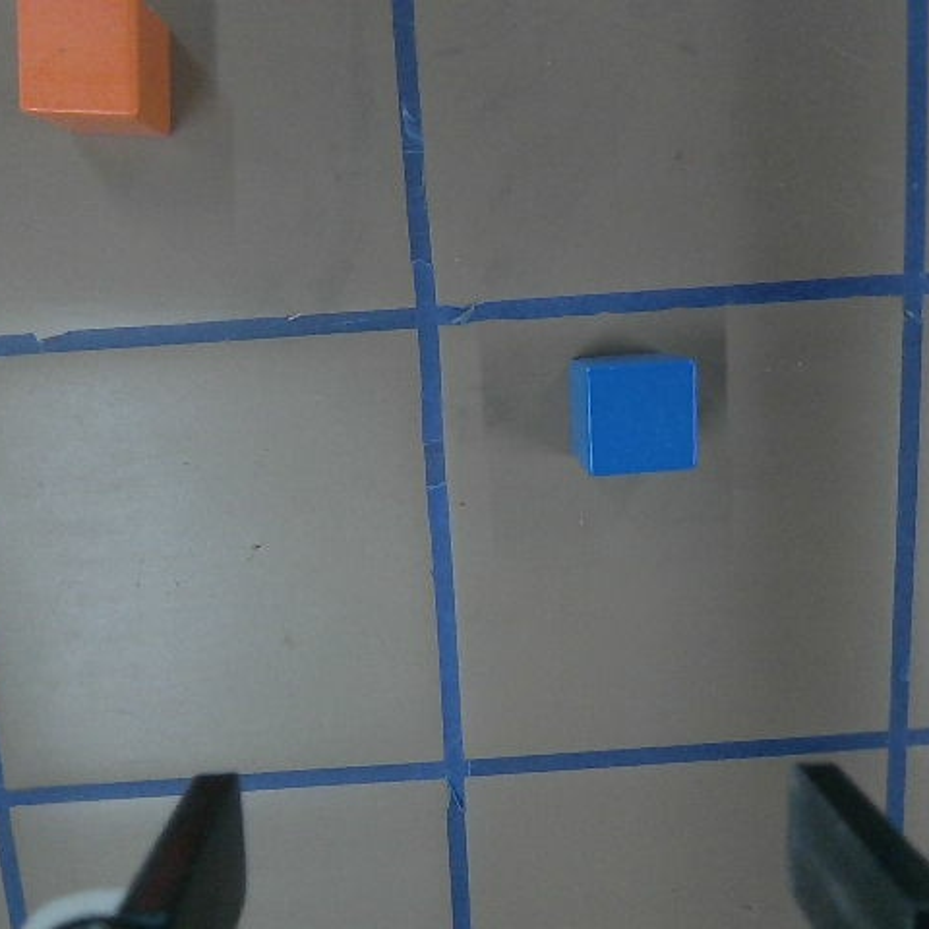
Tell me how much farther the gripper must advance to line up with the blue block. 243 millimeters more.
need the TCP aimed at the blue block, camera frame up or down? In the picture, up.
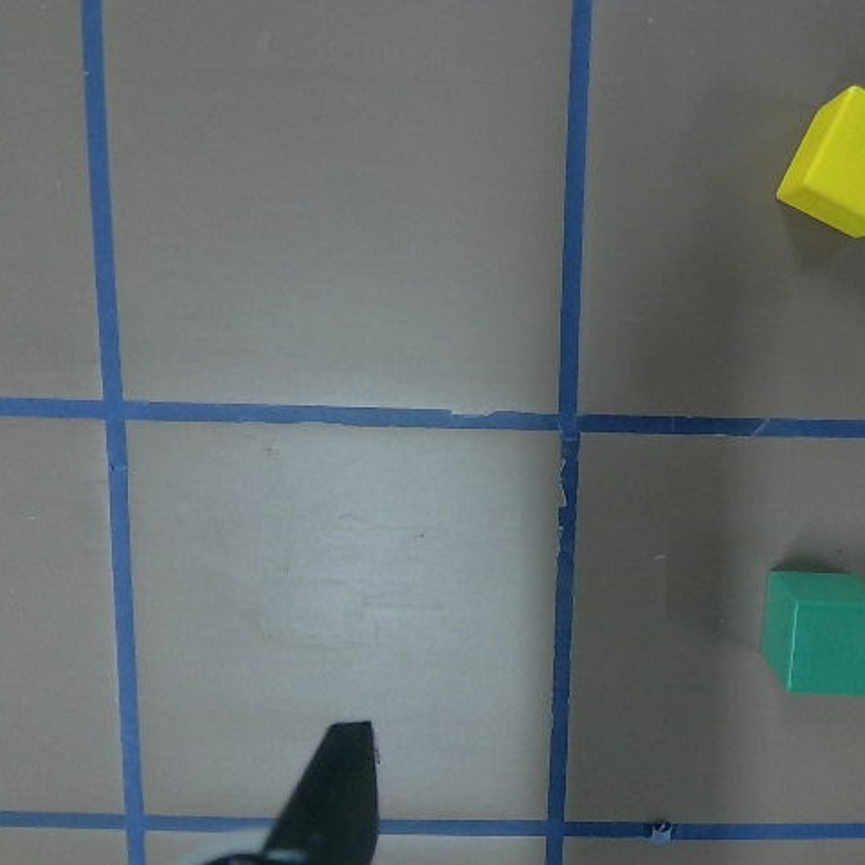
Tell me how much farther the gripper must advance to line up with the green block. 253 millimeters more.
